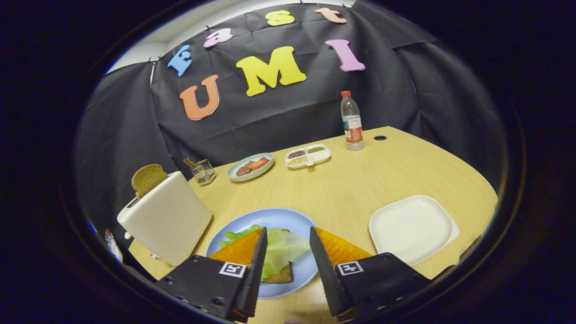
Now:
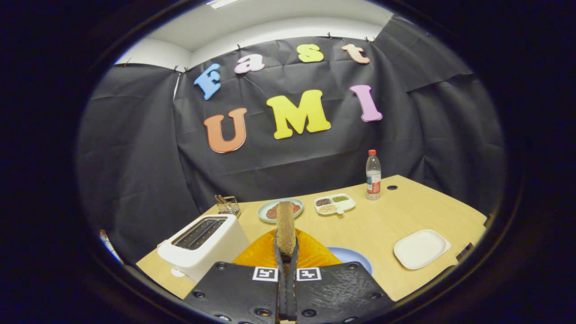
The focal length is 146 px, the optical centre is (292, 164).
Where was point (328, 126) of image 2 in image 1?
[303, 77]
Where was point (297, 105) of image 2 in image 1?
[267, 62]
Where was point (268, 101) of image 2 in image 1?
[237, 64]
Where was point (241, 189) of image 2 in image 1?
[220, 152]
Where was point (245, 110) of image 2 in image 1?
[216, 76]
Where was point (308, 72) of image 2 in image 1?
[278, 33]
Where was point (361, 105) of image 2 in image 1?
[339, 57]
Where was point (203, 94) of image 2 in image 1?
[177, 72]
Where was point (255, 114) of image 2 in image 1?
[226, 77]
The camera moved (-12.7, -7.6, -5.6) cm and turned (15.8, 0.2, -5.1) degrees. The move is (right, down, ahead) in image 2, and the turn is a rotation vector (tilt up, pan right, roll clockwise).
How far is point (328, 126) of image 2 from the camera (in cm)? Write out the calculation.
Same point in image 1: (303, 77)
Lens distortion: too large to triangulate
Depth ≈ 87.6 cm
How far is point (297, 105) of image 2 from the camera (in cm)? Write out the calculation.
Same point in image 1: (267, 62)
Lens distortion: too large to triangulate
Depth ≈ 87.2 cm
